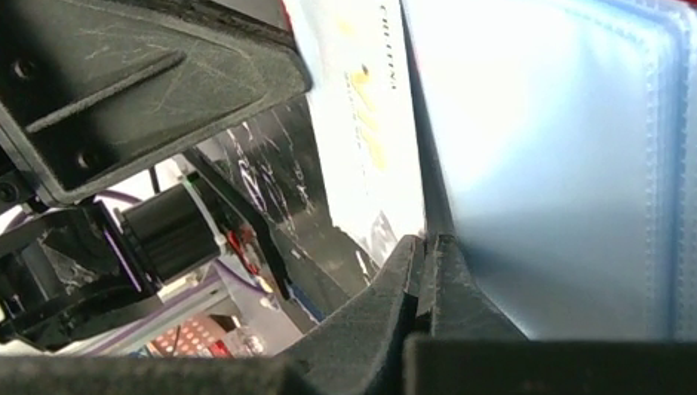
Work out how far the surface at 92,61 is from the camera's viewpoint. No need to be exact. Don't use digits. eight inches
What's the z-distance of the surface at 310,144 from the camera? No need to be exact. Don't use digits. ten inches
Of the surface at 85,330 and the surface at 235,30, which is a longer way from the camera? the surface at 85,330
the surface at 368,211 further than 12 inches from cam no
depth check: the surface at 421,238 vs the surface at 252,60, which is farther the surface at 252,60
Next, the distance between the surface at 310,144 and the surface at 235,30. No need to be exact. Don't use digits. three inches
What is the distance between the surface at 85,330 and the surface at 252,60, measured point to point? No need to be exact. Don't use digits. thirteen inches
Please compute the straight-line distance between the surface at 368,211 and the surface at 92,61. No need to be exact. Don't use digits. four inches
